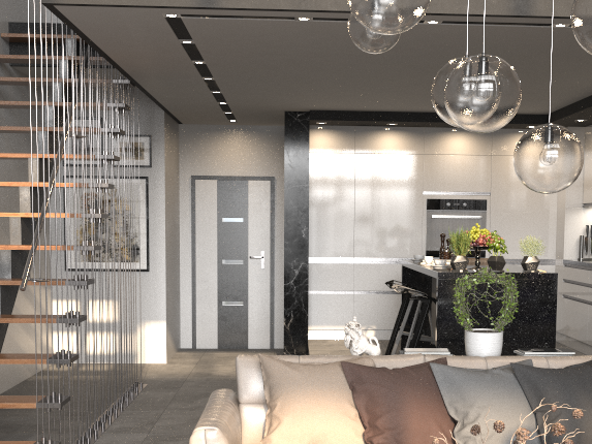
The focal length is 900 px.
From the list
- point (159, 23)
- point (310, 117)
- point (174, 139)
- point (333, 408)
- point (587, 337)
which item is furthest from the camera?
point (174, 139)

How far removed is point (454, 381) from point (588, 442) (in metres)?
0.70

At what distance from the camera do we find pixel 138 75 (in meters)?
7.39

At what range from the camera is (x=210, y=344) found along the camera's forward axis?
10806mm

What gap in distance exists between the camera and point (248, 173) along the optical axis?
35.6ft

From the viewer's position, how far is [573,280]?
909 centimetres

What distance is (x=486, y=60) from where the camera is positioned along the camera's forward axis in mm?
2746

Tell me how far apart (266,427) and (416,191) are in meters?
5.81

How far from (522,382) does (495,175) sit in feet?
18.6

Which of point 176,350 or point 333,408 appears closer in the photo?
point 333,408

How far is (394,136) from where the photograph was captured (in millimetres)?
9777

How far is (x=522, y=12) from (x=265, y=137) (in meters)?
6.02

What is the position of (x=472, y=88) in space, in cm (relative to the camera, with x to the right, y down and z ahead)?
(53, -40, 272)

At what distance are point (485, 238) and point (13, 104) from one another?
384 centimetres

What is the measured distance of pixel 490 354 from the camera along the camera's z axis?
4.89m

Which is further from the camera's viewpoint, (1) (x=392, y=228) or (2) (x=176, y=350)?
(2) (x=176, y=350)

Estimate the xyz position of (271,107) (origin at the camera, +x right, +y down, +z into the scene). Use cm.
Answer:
(-24, -113, 921)

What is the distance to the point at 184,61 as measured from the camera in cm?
669

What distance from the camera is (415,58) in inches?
251

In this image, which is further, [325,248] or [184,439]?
[325,248]

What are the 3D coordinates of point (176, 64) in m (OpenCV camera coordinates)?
(-0.87, -1.14, 6.83)

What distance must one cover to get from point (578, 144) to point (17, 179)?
6494mm

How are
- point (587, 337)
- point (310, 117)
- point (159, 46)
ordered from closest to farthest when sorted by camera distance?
point (159, 46) < point (587, 337) < point (310, 117)
